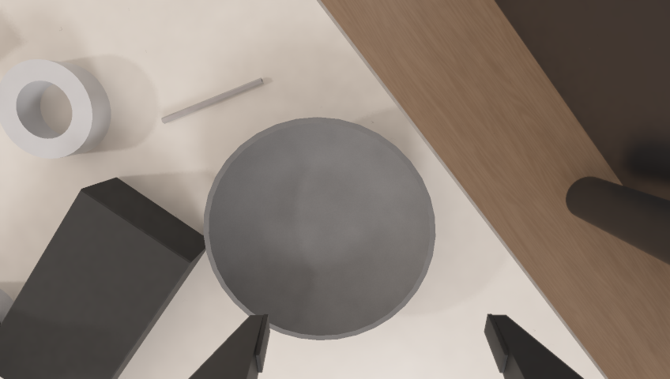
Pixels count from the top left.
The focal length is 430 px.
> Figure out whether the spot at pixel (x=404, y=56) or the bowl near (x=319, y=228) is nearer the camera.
the bowl near (x=319, y=228)
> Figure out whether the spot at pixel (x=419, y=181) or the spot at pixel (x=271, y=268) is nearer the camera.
the spot at pixel (x=419, y=181)
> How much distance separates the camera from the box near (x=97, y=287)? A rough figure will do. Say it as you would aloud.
twenty-four centimetres
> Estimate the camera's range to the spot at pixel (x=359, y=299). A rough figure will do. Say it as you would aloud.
twenty-six centimetres
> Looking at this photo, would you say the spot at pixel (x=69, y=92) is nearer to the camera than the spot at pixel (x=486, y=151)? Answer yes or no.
yes
